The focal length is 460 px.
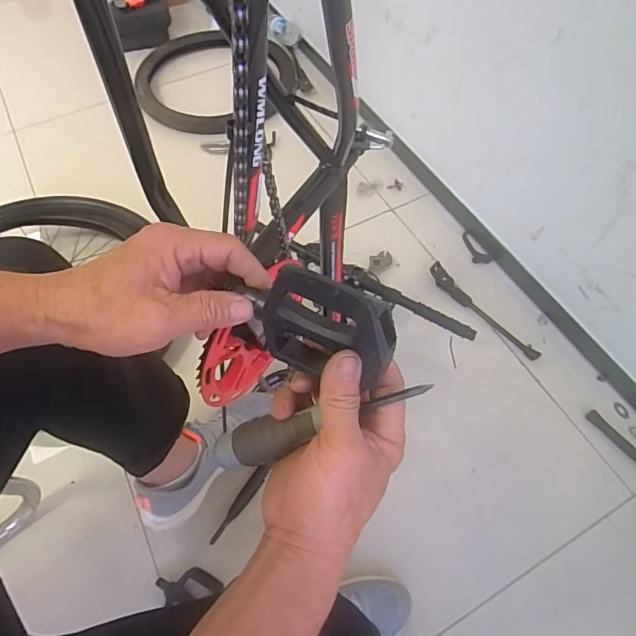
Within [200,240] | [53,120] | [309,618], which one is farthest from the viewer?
[53,120]

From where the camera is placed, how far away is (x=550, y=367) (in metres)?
0.92

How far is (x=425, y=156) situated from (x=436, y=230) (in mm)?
184

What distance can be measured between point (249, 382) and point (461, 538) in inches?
19.78

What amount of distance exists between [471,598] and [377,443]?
0.59 meters

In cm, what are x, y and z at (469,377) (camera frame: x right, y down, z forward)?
(30.8, 12.2, 93.6)

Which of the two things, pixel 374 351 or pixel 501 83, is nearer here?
pixel 374 351

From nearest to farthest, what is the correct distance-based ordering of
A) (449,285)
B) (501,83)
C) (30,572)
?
(30,572) < (501,83) < (449,285)

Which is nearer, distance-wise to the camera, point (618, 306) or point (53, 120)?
point (618, 306)

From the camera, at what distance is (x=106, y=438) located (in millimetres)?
596

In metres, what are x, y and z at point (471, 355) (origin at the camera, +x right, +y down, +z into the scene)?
(0.319, 0.079, 0.955)

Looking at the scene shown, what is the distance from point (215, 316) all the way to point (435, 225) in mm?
934

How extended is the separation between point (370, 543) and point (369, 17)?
1.14 meters

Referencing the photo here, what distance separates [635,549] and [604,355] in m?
0.34

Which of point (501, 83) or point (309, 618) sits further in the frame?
point (501, 83)

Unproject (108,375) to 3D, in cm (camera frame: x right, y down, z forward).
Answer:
(-26.0, 7.2, 56.9)

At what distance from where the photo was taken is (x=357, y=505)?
270 mm

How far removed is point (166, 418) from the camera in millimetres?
654

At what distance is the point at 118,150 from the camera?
146.8 cm

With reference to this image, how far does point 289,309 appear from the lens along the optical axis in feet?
0.97

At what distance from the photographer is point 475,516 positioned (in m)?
0.78

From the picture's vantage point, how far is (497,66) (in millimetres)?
854

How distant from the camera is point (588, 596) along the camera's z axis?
0.72m
